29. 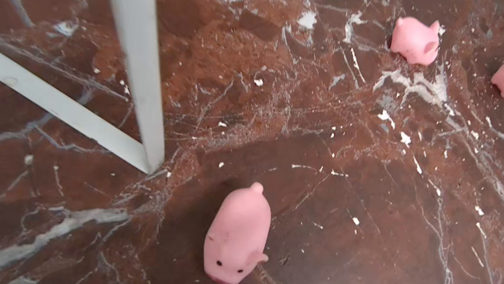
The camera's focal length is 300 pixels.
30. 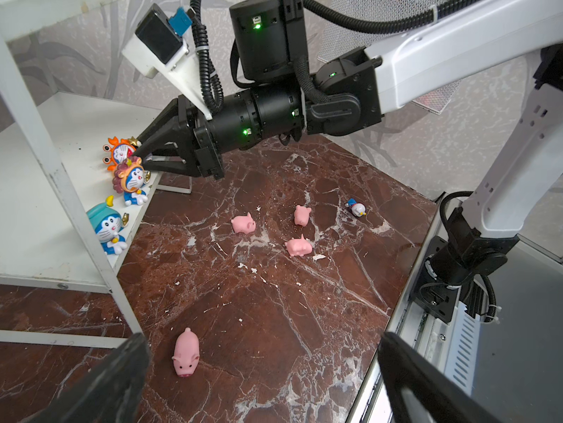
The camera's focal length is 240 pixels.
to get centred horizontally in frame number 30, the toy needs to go right.
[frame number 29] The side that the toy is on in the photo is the right.
